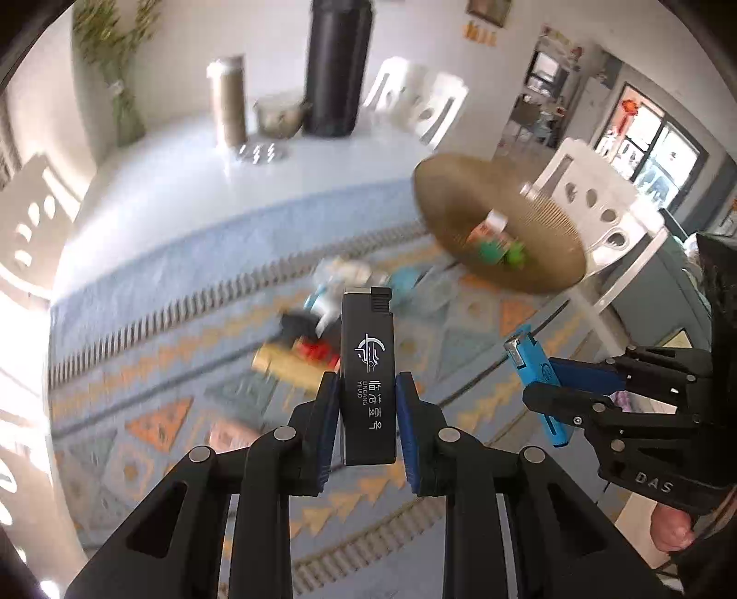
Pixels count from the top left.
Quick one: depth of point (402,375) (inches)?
4.6
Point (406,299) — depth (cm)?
30.2
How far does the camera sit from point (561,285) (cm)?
29.1
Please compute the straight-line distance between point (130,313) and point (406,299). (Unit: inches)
12.4
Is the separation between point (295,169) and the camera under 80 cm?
Yes.
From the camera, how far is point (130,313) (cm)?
23.9
